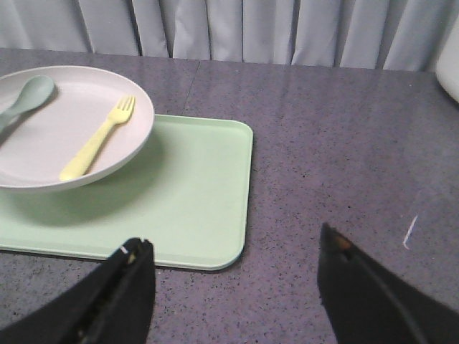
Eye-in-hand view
Prompt: Side offset from my fingertips to the fork near (120, 114)? No need to be exact. Spell it out.
Response: Left fifteen centimetres

Prompt: How far forward, along the gripper's axis, is the fork near (120, 114) from the tips of the jaws? No need to be exact. Spell it out.
Response: Thirty-eight centimetres

